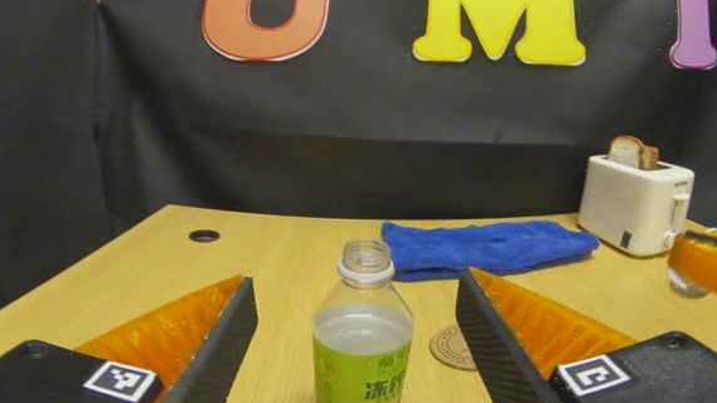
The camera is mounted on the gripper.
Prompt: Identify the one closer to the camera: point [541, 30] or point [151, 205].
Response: point [541, 30]

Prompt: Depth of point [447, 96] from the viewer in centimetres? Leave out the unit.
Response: 66.0

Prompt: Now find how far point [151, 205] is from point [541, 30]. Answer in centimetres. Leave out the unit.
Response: 86.9

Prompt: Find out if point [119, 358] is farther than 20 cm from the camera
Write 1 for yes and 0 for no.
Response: 0

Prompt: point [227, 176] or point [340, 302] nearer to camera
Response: point [340, 302]

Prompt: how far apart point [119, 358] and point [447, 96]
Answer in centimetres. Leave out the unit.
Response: 66.3

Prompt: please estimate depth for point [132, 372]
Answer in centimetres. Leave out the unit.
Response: 7.9

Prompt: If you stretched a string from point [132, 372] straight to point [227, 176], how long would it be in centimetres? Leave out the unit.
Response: 71.0

